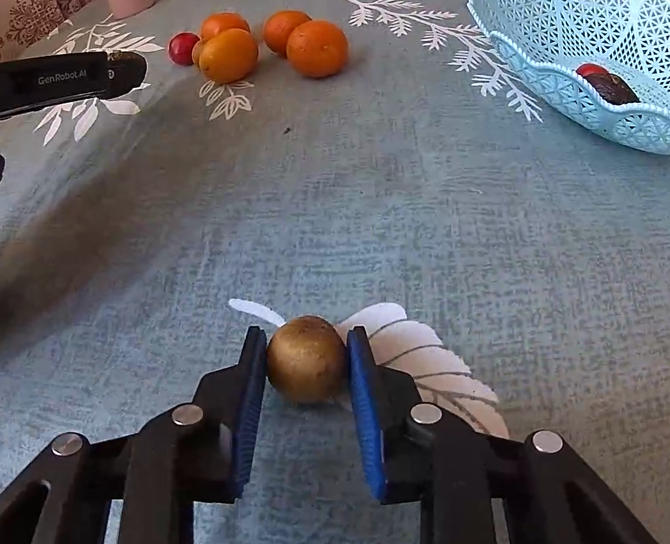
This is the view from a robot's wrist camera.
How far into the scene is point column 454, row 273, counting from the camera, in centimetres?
14.3cm
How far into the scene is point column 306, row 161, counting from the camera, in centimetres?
18.7cm
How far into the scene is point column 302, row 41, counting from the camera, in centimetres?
21.9cm
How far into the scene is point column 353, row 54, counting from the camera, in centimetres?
25.4cm
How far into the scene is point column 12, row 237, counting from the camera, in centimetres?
18.0cm
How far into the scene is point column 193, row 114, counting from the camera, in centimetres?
23.1cm
